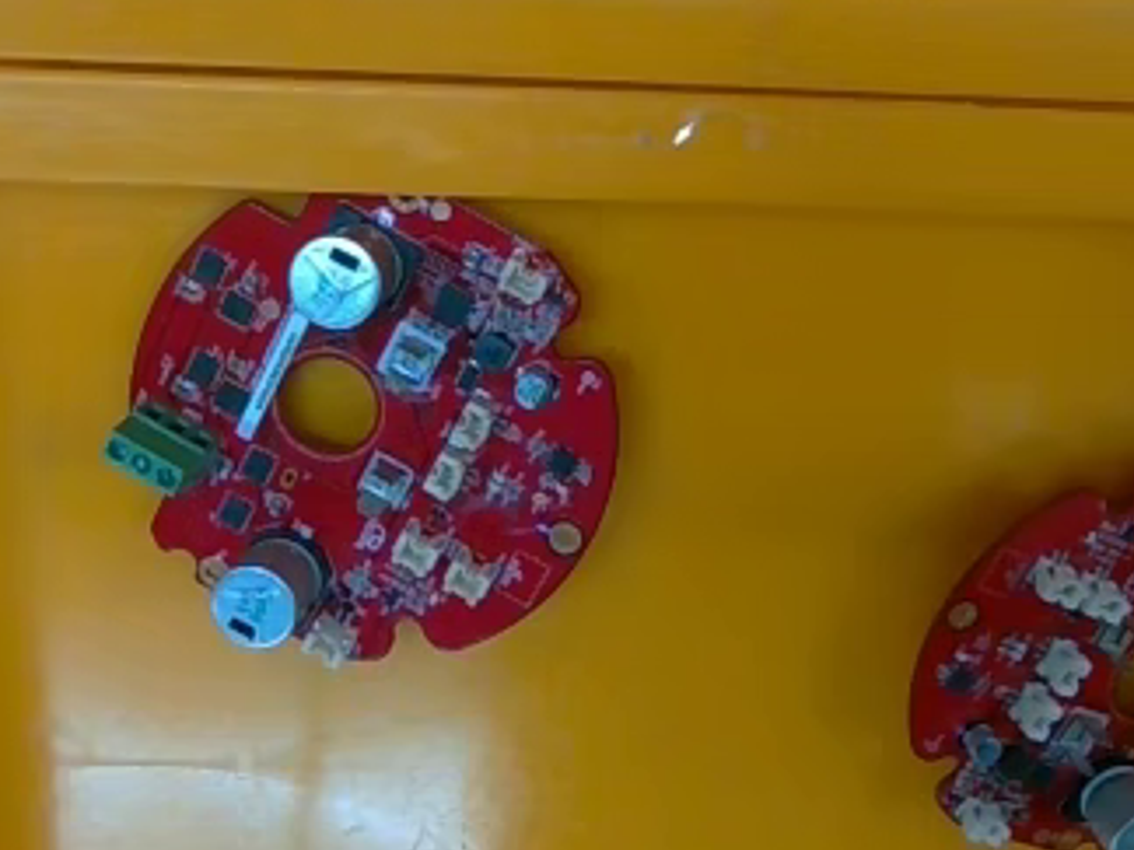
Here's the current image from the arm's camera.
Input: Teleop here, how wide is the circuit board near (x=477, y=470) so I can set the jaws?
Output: 9.1 centimetres or so.
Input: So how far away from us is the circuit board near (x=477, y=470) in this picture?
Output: 25.4 centimetres or so.
